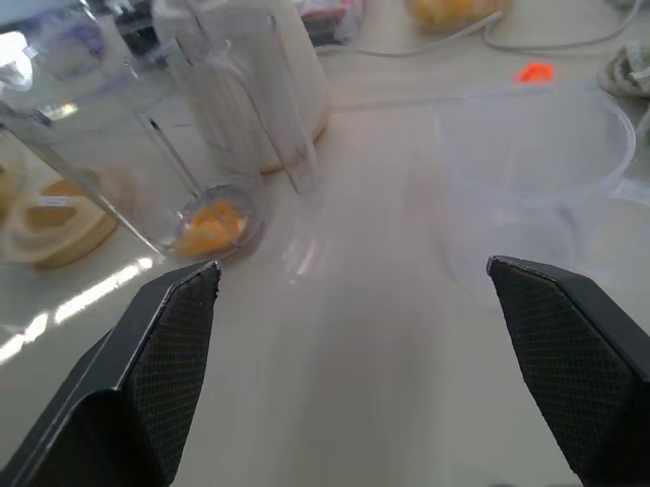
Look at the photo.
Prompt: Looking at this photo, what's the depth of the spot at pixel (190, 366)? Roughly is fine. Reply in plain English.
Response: Its depth is about 0.08 m.

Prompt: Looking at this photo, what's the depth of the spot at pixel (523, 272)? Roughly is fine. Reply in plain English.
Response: Its depth is about 0.09 m.

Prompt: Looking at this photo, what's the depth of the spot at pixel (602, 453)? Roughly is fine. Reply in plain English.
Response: Its depth is about 0.06 m.

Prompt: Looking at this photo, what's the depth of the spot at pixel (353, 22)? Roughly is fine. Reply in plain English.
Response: Its depth is about 0.51 m.

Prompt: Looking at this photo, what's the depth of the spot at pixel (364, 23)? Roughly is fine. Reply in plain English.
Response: Its depth is about 0.53 m.

